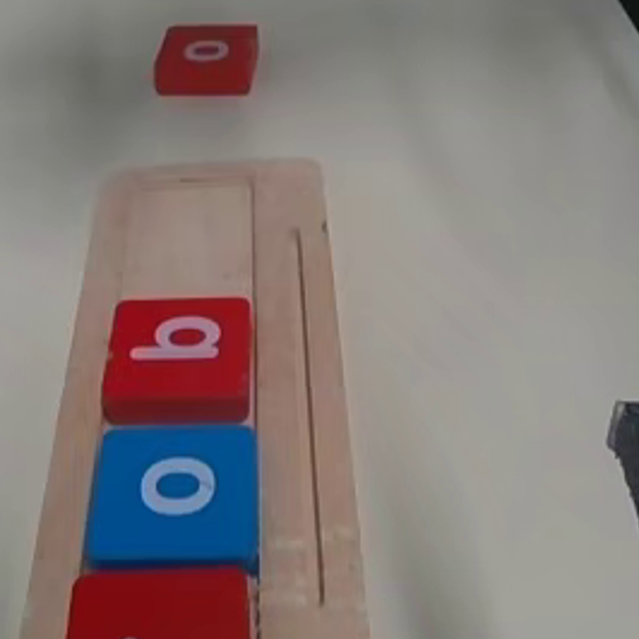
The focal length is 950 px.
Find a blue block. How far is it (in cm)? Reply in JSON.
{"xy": [174, 498], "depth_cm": 17.0}
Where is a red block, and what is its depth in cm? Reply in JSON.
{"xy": [178, 354], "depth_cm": 19.8}
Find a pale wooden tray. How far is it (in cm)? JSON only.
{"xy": [200, 229], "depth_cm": 23.1}
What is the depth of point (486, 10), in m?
0.337
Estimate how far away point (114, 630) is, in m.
0.152
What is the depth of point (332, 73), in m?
0.313
